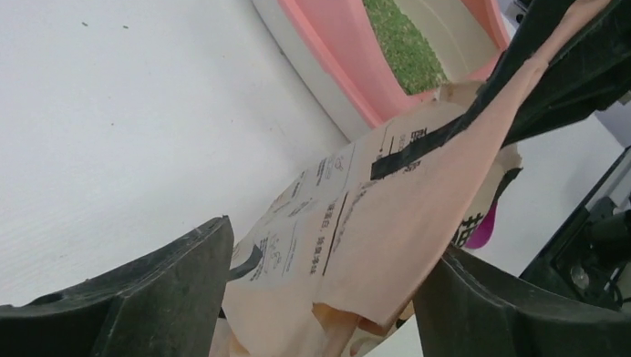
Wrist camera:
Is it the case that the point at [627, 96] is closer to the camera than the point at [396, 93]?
yes
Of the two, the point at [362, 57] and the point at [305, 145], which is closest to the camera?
point at [362, 57]
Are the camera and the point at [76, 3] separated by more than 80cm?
no
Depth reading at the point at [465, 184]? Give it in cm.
11.9
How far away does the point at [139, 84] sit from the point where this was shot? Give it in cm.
40.5
